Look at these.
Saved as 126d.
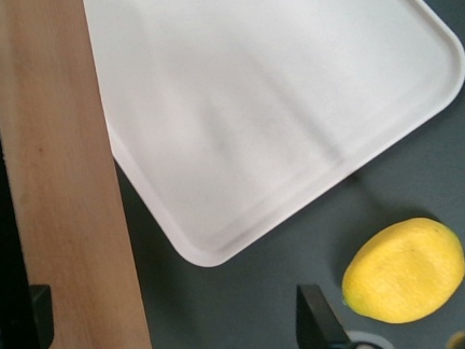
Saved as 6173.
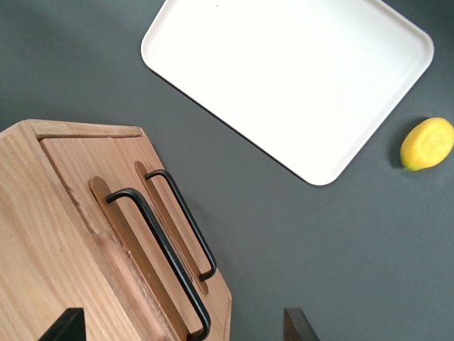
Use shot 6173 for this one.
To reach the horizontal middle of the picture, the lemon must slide left.
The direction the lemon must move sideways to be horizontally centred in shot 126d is left.
